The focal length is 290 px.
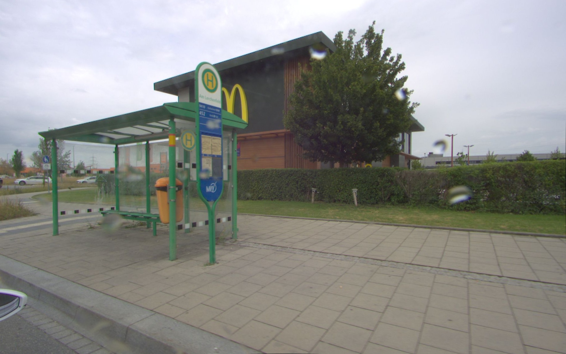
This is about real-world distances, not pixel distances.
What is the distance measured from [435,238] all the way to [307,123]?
6469 mm

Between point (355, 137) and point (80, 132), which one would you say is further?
point (355, 137)

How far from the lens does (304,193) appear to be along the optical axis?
12.5m

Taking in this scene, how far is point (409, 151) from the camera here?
1954 inches

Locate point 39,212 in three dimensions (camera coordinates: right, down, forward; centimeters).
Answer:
(-947, 113, 1126)

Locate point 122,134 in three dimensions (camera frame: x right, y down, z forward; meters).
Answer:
(-3.87, -1.12, 6.97)

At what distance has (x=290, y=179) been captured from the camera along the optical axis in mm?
12645

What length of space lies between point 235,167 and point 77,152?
15.1 feet

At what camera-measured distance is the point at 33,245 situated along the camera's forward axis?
5.92 metres

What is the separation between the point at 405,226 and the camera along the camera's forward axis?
266 inches

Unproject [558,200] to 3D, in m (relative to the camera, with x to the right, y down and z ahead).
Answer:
(7.77, 0.49, 8.17)

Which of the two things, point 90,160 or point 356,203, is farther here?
point 356,203

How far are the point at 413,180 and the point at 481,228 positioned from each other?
155 inches

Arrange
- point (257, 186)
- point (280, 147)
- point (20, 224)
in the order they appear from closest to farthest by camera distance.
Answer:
point (20, 224)
point (257, 186)
point (280, 147)

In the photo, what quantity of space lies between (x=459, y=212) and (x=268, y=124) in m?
14.3

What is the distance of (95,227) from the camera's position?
306 inches

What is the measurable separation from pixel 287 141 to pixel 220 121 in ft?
50.3

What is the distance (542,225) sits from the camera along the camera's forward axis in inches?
254

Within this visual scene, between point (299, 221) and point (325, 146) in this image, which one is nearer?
point (299, 221)

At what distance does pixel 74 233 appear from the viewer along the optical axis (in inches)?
281

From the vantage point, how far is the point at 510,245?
5037 millimetres

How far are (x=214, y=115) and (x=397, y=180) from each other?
314 inches

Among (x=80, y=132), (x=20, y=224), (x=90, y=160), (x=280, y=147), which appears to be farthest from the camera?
(x=280, y=147)
